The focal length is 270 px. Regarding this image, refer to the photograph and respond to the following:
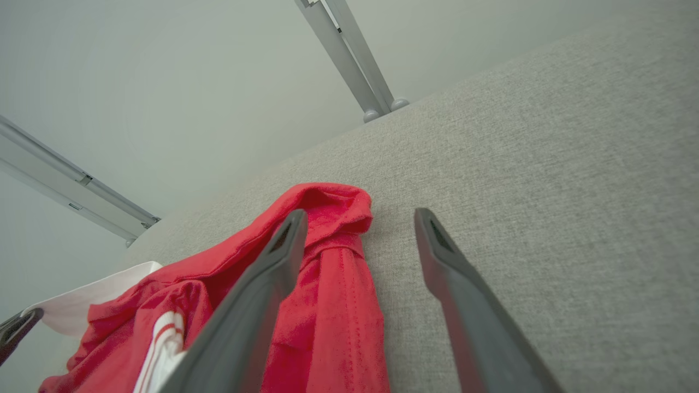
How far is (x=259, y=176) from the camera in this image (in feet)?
1.205

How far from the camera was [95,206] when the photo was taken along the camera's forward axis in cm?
95.5

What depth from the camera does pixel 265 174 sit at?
0.362 metres

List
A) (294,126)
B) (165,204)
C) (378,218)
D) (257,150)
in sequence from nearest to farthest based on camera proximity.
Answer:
(378,218), (294,126), (257,150), (165,204)

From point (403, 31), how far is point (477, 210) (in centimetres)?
44.3

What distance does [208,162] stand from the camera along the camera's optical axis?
81.1cm

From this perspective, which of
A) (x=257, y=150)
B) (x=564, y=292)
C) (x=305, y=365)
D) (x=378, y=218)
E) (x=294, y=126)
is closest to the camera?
(x=564, y=292)

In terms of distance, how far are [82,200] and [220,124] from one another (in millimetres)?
700

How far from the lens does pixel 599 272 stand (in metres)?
0.101

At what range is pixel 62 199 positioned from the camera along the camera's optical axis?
880mm

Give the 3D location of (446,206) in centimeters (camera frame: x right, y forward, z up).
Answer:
(5.7, 15.9, -0.6)

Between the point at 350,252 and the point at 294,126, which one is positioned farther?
the point at 294,126

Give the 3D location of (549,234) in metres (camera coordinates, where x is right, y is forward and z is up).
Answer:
(0.090, 0.120, -0.018)

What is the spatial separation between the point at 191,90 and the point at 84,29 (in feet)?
0.810

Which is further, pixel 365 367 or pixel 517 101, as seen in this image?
pixel 517 101

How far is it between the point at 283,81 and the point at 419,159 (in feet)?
1.585

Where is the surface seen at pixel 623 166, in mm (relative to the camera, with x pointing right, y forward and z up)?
(128, 121, 14)

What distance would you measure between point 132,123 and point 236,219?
2.267 feet

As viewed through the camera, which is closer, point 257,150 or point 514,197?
point 514,197

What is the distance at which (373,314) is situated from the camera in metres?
0.121

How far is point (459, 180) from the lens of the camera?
0.167m

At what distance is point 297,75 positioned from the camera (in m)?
0.568

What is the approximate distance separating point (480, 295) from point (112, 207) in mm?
1326
